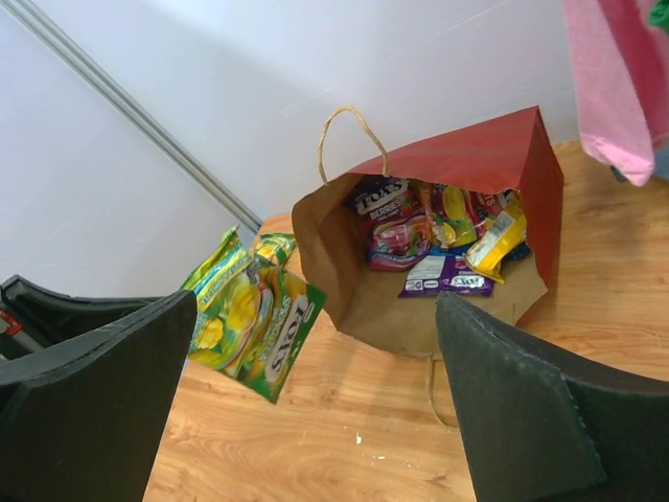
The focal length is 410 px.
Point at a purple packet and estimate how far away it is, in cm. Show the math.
Location: (437, 274)
Endpoints: (406, 277), (482, 276)
Size in pixels = √((482 − 406)² + (277 − 276)²) = 76 px
Physical size ≈ 11.3 cm
Depth = focal length × physical size / size in pixels = 410 × 11.3 / 76 = 61.0 cm
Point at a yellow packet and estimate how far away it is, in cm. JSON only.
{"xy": [484, 256], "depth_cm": 51.0}
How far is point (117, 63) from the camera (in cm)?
80.4
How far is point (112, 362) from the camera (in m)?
0.094
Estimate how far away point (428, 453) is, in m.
0.452
